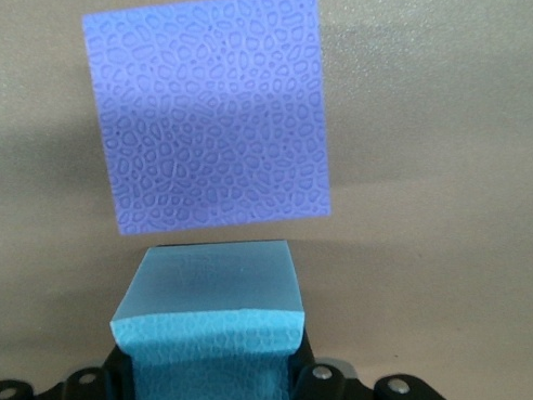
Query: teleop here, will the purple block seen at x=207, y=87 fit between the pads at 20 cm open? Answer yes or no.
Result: Yes.
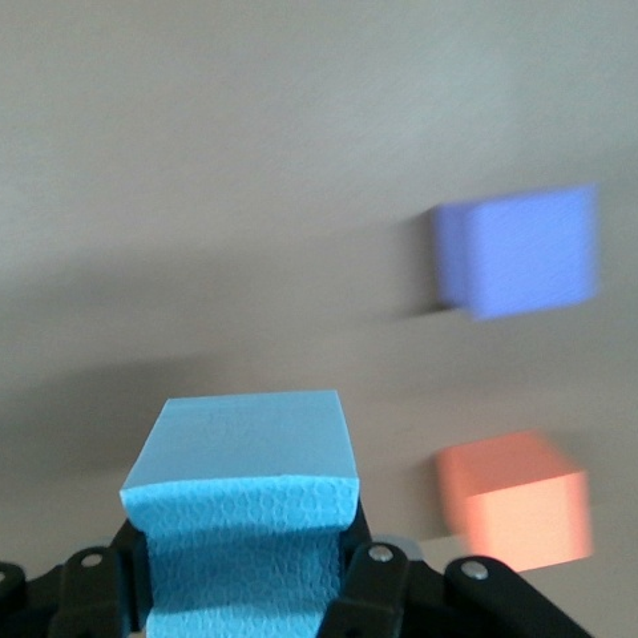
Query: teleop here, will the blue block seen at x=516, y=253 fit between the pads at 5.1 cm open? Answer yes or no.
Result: No.
